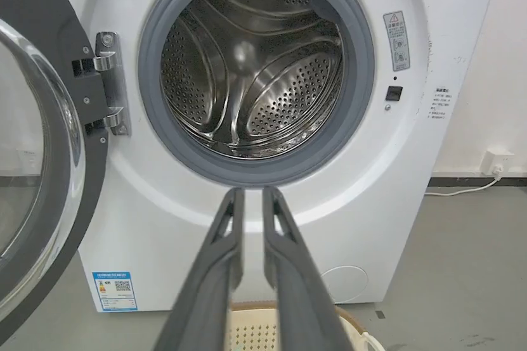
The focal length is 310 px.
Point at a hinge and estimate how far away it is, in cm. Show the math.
Position in the image: (107, 41)
Endpoints: (103, 31), (117, 134)
Apparent size = sqrt((117 - 103)**2 + (134 - 31)**2) = 104 px
Physical size ~ 13.8 cm
Depth = focal length * physical size / apparent size = 310 * 13.8 / 104 = 41.1 cm
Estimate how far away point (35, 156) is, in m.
0.315
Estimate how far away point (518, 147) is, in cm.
114.9
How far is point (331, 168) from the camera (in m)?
0.516
